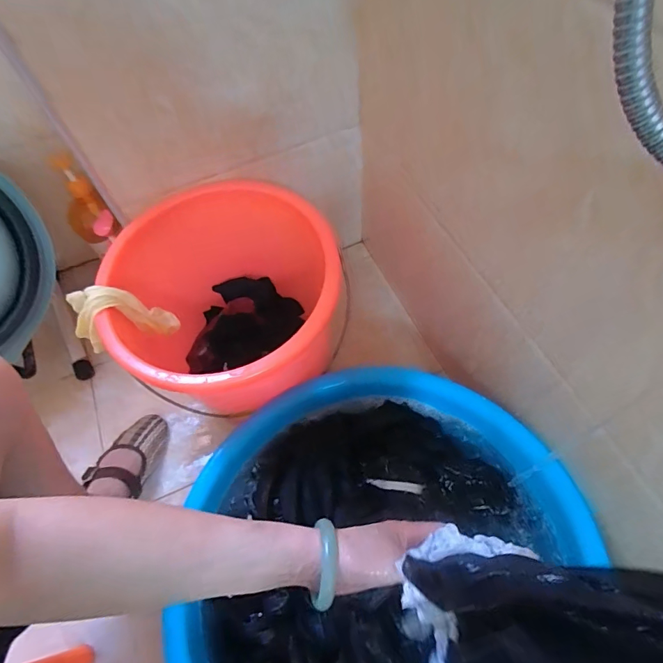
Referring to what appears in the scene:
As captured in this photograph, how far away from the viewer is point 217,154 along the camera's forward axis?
0.64m

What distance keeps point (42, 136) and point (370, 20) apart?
0.55 m

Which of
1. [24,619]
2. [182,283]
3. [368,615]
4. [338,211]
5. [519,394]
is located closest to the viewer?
[24,619]

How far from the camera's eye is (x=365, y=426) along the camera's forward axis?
57.8 cm

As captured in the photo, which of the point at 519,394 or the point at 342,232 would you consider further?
the point at 342,232

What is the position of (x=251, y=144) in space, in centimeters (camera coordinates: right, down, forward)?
(-12.0, -28.1, 64.5)

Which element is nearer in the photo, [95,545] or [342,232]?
[95,545]

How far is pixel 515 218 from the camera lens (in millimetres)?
433

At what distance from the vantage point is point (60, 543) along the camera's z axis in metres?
0.27

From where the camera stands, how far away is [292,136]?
661mm

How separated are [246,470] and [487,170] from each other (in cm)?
46.6

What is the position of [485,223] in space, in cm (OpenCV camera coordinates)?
(17.7, -12.4, 49.3)

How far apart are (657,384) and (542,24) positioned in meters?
0.30

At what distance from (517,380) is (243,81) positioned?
53.6cm

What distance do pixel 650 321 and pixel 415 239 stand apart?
42.8 centimetres

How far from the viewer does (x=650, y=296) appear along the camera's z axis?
1.079 feet

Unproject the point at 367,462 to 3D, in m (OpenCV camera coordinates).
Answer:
(0.047, 0.172, 0.562)

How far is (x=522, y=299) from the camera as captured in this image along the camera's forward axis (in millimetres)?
483

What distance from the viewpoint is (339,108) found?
66.1cm

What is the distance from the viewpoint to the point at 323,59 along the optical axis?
60.5cm

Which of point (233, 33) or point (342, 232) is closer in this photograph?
point (233, 33)

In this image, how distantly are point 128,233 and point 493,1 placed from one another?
0.51 m

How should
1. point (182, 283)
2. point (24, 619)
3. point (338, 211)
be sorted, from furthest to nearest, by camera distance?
point (338, 211) > point (182, 283) > point (24, 619)
